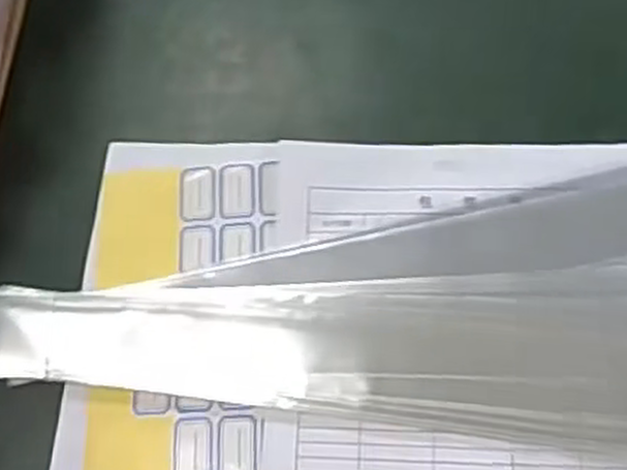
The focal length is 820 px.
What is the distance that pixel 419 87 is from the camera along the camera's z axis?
452 mm

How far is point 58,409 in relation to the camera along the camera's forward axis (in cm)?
41.6

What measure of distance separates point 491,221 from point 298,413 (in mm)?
136

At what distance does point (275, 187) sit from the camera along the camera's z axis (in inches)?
17.28

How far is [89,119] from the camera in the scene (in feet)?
1.531

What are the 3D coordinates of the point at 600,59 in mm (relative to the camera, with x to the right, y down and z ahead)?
(156, -95, 444)

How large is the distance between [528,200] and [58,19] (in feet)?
0.975

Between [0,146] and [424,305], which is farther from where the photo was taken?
[0,146]

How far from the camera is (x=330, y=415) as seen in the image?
15.71 inches

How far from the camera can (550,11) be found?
17.93 inches

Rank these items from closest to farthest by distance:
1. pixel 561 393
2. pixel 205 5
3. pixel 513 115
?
pixel 561 393
pixel 513 115
pixel 205 5

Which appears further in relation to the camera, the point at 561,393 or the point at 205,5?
the point at 205,5

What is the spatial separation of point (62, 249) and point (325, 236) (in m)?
0.141

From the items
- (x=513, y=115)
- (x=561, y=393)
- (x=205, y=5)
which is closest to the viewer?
(x=561, y=393)

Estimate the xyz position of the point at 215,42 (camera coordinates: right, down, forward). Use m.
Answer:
(-0.058, -0.113, 0.482)

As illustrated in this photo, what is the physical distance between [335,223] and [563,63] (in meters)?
0.153

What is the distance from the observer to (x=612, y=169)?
16.77 inches

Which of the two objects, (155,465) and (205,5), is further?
(205,5)

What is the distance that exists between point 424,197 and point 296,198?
6.7 centimetres

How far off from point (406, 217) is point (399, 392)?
0.300ft

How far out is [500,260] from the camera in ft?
1.350

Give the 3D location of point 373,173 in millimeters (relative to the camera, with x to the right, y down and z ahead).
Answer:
(32, -33, 439)

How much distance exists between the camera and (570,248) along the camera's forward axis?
16.23 inches
